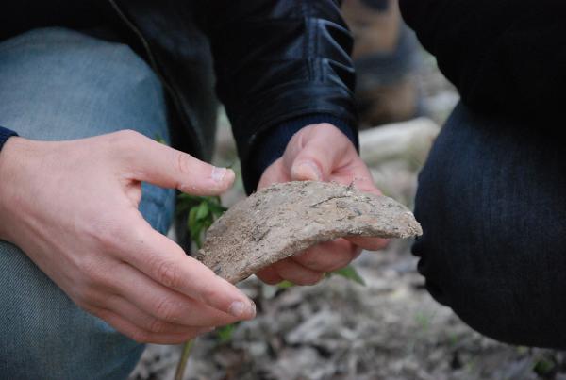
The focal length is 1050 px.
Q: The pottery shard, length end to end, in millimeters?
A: approx. 128 millimeters
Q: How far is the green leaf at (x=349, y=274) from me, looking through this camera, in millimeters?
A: approx. 781 millimeters
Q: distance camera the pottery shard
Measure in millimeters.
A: approx. 631 millimeters
